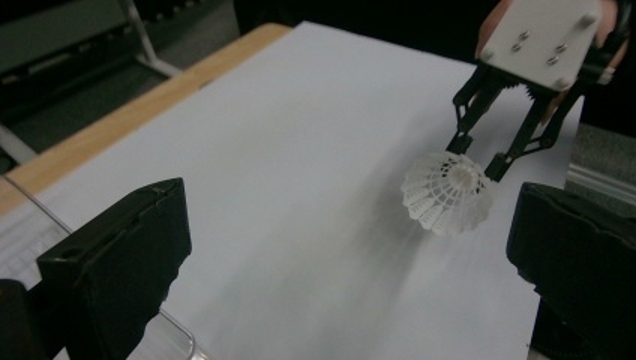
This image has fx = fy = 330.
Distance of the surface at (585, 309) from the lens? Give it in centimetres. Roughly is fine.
7
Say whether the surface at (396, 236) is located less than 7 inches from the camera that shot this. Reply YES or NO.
NO
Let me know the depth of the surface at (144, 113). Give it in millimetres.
499
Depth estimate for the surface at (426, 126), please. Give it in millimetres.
439
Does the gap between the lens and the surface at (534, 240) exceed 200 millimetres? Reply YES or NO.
NO
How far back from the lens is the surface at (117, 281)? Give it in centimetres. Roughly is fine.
6
